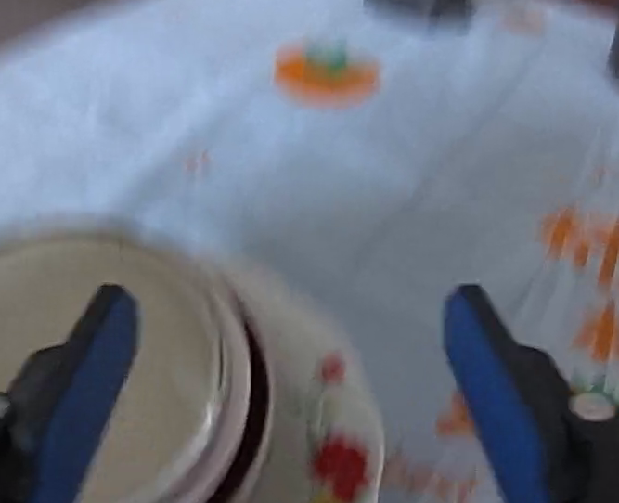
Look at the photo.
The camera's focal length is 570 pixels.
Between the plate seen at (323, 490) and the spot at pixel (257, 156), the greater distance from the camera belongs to the spot at pixel (257, 156).
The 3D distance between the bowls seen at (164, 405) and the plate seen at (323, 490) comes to 2.7 in.
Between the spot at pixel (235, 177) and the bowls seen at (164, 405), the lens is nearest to the bowls seen at (164, 405).
